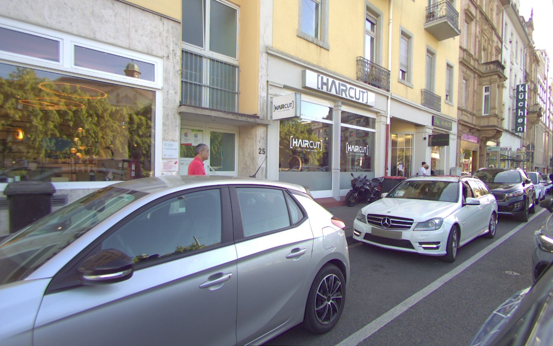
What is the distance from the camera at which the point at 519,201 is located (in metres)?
8.67

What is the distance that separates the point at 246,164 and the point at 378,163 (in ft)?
21.7

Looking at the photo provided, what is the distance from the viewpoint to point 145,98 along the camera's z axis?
7.10m

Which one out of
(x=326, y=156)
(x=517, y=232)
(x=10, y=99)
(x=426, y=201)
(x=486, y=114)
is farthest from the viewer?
(x=486, y=114)

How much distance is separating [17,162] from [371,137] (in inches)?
504

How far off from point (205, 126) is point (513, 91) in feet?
112

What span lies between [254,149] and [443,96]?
13.7 m

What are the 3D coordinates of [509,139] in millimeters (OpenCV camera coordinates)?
(22871, -2794, 27666)

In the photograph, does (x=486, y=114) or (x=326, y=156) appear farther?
(x=486, y=114)

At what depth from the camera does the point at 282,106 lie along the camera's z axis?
7712 millimetres

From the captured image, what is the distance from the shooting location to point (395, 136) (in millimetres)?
19106

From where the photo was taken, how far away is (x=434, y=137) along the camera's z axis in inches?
598

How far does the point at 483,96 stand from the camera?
21.1 m

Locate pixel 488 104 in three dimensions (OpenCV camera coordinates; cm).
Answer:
(1685, -490, 2238)

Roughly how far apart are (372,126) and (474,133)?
13112 millimetres

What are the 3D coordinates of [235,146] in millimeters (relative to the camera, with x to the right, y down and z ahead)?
(-1059, -654, 8165)

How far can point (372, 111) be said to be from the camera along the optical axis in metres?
11.8

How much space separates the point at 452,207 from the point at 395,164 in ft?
43.5

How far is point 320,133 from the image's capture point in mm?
10259

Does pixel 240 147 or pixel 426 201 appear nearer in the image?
pixel 426 201

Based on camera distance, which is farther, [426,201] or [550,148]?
[550,148]

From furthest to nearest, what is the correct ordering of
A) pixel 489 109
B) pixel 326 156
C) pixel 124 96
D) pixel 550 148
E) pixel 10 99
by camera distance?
pixel 550 148
pixel 489 109
pixel 10 99
pixel 326 156
pixel 124 96

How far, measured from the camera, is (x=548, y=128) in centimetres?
4760
